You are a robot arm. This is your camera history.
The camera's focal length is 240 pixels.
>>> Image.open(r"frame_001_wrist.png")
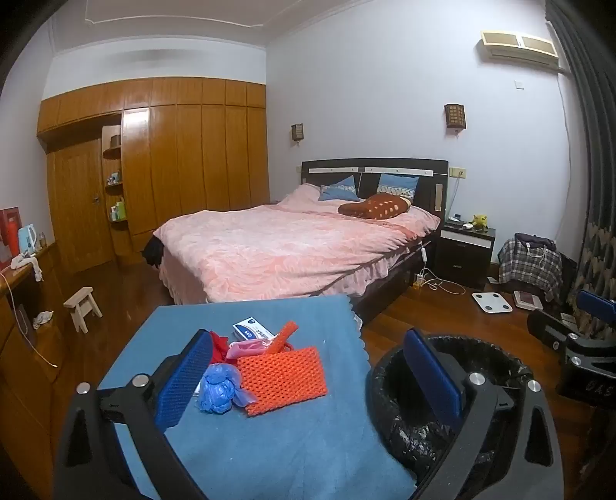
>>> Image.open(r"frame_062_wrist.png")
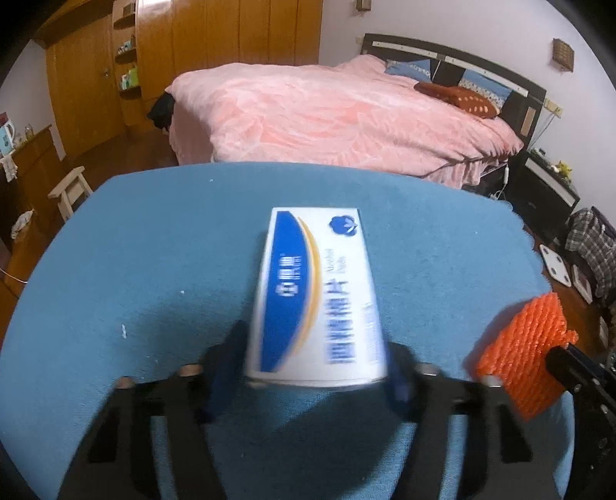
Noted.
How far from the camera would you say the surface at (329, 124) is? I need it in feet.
It's about 1.2 feet away.
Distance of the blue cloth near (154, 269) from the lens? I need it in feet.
It's roughly 0.5 feet from the lens.
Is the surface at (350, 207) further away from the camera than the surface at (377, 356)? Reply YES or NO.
YES
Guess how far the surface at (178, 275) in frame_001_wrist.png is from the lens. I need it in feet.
Maybe 4.0 feet.
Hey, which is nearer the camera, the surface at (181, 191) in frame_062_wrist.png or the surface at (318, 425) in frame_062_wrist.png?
The surface at (318, 425) in frame_062_wrist.png is closest.
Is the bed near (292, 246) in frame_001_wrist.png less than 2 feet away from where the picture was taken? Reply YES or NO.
NO
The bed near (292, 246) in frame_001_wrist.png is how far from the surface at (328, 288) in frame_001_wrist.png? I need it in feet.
I'd say 0.8 feet.
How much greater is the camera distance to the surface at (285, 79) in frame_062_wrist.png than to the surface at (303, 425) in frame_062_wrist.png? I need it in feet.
Depth difference is 1.1 feet.
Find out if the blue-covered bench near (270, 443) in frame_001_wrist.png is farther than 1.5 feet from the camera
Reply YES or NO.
NO
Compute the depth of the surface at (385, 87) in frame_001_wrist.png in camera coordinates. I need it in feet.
Estimated at 6.3 feet.
